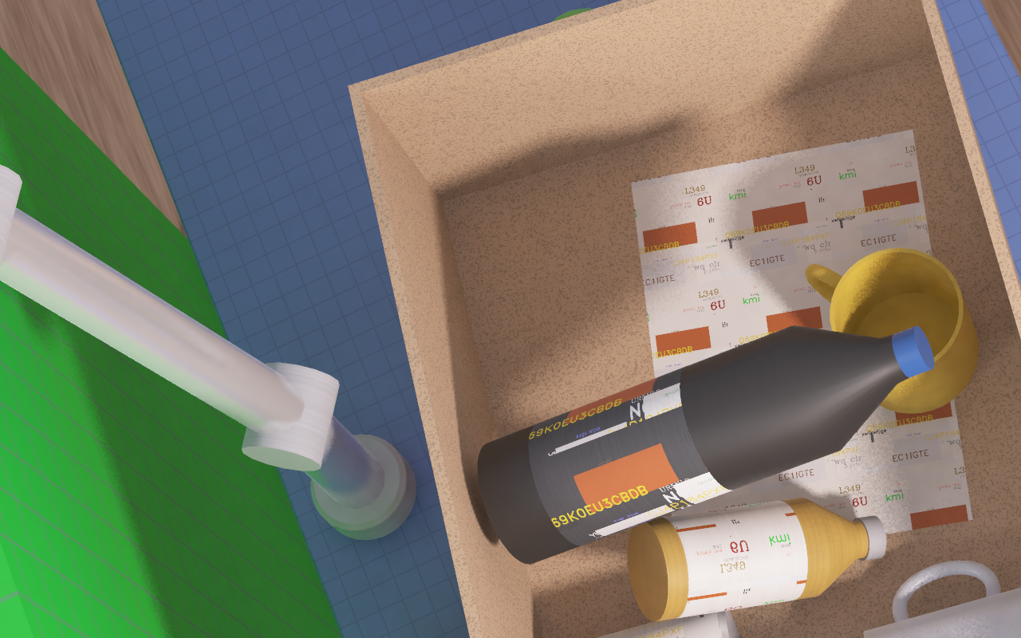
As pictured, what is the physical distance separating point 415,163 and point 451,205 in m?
0.080

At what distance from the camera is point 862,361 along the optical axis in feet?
7.223

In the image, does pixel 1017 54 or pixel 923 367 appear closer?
pixel 923 367

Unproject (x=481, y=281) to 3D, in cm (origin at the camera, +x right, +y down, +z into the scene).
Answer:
(-2.1, -2.7, 251.6)

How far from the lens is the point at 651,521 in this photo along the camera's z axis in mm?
2296

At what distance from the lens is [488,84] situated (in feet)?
7.798

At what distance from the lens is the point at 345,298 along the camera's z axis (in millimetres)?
2542

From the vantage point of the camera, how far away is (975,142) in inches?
87.60

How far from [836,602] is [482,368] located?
0.318 m

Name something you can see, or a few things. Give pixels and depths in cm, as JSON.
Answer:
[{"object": "mug", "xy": [902, 304], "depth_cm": 242.7}]

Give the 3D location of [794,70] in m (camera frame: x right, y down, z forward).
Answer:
(0.205, -0.180, 2.464)

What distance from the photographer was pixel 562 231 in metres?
2.513

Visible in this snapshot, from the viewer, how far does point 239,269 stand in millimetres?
2570

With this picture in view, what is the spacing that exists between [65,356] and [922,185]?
0.651 metres

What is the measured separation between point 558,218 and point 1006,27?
31.23 inches

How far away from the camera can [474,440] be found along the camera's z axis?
237.9 centimetres

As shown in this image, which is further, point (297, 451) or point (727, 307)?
point (727, 307)

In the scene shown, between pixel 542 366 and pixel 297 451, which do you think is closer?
pixel 297 451
